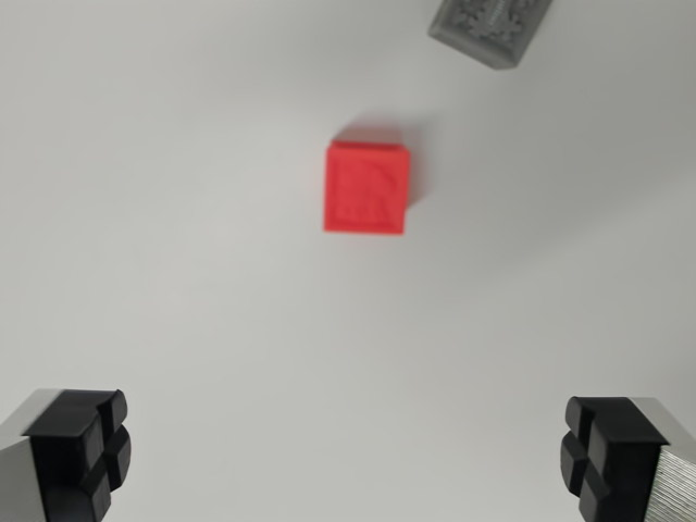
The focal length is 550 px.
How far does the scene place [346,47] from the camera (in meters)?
0.38

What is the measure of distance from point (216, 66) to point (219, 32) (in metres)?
0.02

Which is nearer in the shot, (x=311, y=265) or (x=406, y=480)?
(x=311, y=265)

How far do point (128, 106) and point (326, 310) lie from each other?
0.21 m

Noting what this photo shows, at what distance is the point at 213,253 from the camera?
0.42 metres

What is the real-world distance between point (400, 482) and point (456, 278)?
0.643ft

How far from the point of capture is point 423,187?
0.40m

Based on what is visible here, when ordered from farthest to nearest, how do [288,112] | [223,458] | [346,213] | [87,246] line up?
[223,458] → [87,246] → [288,112] → [346,213]

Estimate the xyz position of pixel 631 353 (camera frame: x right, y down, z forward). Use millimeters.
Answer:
(226, 80, 439)

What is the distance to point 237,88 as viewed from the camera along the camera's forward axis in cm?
38.3

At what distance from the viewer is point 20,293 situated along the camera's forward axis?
42.8 cm

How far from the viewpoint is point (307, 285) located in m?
0.42

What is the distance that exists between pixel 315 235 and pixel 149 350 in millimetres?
171

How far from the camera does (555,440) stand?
46.2 centimetres

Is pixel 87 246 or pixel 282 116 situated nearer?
pixel 282 116

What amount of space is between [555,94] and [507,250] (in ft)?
0.39

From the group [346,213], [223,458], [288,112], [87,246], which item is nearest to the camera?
[346,213]

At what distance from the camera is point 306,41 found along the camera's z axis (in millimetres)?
374

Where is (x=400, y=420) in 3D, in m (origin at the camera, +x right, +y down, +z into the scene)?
(0.038, 0.140, 0.458)

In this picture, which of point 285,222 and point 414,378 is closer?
point 285,222

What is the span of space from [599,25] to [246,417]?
40.6 centimetres

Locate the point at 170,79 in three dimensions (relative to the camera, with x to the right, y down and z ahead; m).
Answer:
(-0.133, -0.126, 0.381)

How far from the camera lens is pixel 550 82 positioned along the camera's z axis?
0.38 metres
